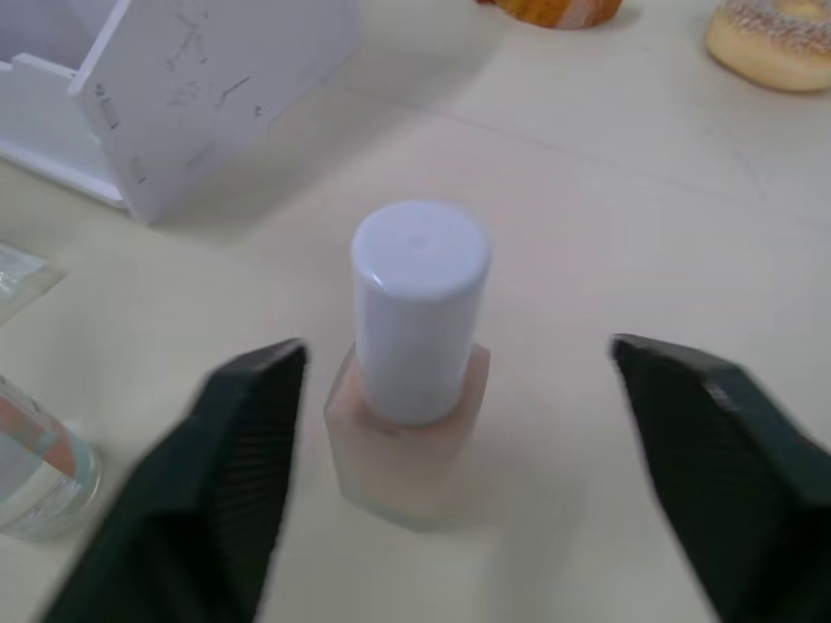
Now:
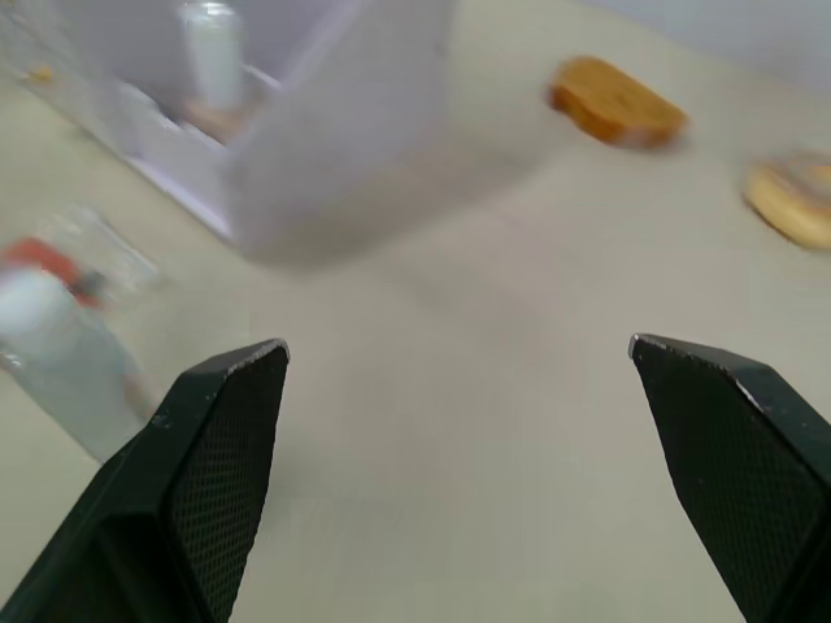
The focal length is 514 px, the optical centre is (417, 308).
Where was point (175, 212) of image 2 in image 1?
[50, 191]
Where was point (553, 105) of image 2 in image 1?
[482, 1]
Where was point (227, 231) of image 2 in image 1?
[121, 197]
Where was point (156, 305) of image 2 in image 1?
[45, 306]
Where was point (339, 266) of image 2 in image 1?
[274, 212]
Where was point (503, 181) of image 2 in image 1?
[443, 85]
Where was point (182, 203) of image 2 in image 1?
[54, 175]
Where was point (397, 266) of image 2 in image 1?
[345, 198]
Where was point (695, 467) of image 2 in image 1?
on the gripper
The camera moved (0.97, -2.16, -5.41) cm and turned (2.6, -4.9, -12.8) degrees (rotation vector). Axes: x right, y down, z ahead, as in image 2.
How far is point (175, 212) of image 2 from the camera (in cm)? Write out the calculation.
Same point in image 1: (50, 191)
Lens distortion: small
With the camera's turn undone = (50, 191) rotated by (-2.6, 4.9, 12.8) degrees = (146, 152)
Disparity in y = 152 − 212 = -60 px
Pixels from centre = 152 − 308 = -156 px
Depth = (focal length × move down − pixels from centre × move ahead) / disparity = (514 × (-2.16) − (-156) × (-5.41)) / (-60) = (-1110.24 − 843.96) / (-60) = -1954.2 / (-60) = 32.6 cm
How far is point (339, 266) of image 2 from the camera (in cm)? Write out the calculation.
Same point in image 1: (274, 212)
Lens distortion: small
With the camera's turn undone = (274, 212) rotated by (-2.6, 4.9, 12.8) degrees = (342, 214)
Disparity in y = 214 − 266 = -52 px
Pixels from centre = 214 − 308 = -94 px
Depth = (focal length × move down − pixels from centre × move ahead) / disparity = (514 × (-2.16) − (-94) × (-5.41)) / (-52) = (-1110.24 − 508.54) / (-52) = -1618.78 / (-52) = 31.1 cm
